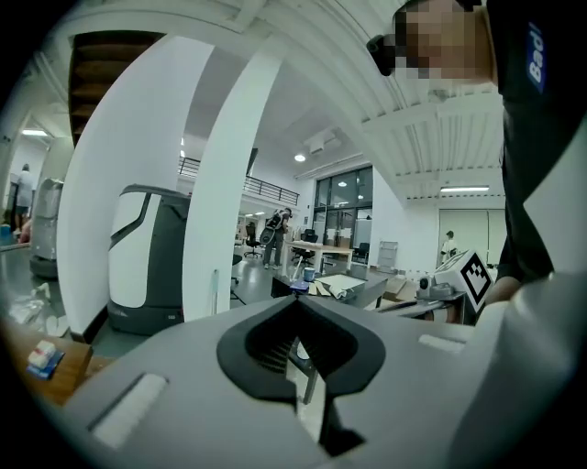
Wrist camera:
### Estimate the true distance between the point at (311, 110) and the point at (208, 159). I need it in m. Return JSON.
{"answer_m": 5.37}

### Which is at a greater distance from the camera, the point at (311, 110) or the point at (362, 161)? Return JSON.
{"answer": "point at (362, 161)"}

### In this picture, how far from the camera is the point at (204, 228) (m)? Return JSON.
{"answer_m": 0.51}

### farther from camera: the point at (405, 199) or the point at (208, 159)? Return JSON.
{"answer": "point at (405, 199)"}

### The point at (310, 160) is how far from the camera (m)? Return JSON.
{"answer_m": 7.06}

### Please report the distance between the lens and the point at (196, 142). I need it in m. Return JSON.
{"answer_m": 4.64}

